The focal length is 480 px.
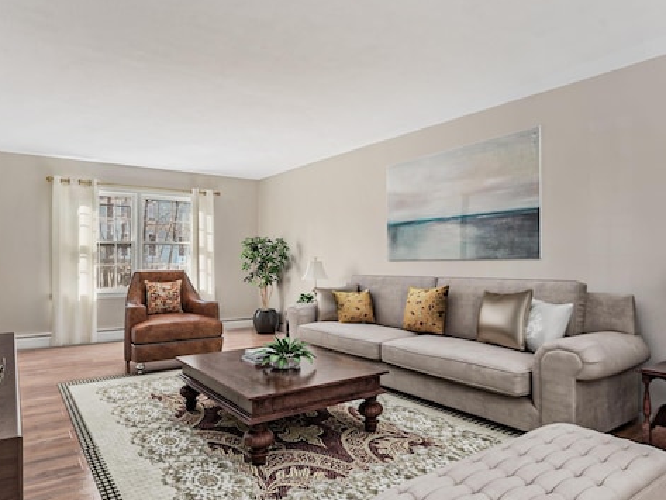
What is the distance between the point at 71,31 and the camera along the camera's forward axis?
9.79ft

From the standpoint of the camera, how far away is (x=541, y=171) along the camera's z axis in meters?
3.65

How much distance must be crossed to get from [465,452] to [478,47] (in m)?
2.48

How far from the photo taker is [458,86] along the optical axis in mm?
3740

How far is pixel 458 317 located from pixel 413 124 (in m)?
2.00

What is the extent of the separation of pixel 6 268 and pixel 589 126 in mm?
6428

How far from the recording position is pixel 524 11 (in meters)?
2.59

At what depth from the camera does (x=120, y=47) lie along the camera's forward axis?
3.18 meters

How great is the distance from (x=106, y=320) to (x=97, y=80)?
385cm

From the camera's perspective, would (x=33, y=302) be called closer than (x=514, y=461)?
No

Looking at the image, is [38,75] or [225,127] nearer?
[38,75]

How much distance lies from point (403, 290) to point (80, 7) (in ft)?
10.6

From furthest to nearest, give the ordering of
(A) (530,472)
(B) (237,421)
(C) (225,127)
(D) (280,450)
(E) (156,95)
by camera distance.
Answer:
1. (C) (225,127)
2. (E) (156,95)
3. (B) (237,421)
4. (D) (280,450)
5. (A) (530,472)

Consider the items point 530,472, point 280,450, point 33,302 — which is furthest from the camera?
point 33,302

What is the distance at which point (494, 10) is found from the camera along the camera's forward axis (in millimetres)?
2586

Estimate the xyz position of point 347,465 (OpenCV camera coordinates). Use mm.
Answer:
(78, 1131, 2499)

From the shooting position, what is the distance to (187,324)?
4911 millimetres

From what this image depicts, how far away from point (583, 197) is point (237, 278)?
543 cm

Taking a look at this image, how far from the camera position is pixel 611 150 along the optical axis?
127 inches

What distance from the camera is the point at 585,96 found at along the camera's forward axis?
3389mm

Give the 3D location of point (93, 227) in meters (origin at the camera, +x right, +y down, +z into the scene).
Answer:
(-3.06, -0.28, 6.48)

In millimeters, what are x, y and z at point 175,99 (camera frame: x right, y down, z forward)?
(-1294, -1247, 4139)
